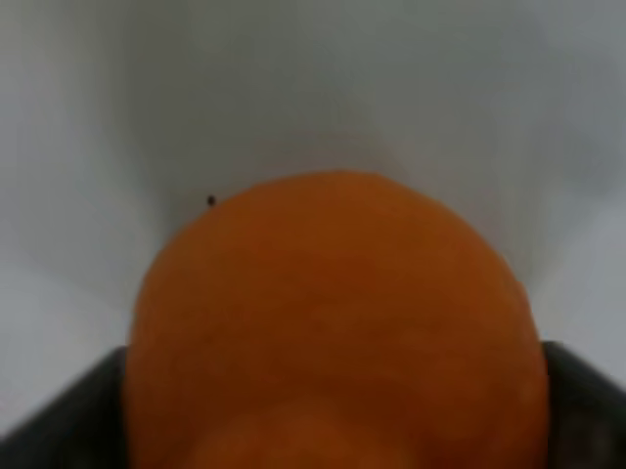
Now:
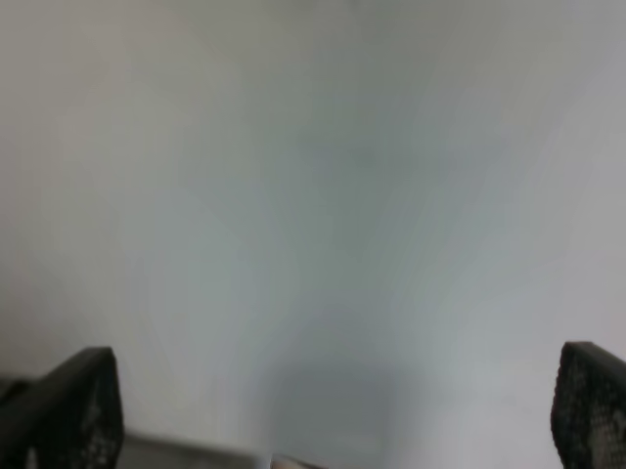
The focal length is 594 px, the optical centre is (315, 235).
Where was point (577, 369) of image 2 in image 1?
on the gripper
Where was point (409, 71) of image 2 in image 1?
out of view
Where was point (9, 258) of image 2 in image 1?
out of view
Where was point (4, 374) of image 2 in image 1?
out of view
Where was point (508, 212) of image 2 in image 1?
out of view
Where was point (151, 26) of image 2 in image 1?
out of view
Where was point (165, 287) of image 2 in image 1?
out of view
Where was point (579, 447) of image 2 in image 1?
on the gripper
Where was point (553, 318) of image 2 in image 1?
out of view
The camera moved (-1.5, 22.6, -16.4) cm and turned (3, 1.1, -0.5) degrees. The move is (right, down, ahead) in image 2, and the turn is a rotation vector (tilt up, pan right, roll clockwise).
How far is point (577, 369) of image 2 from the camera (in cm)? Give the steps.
Match in image 1: it moves with the camera, so can't triangulate
Estimated depth ~ 11.0 cm
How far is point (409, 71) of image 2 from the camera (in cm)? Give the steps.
Match in image 1: out of view, so can't triangulate
Estimated depth ~ 33.0 cm
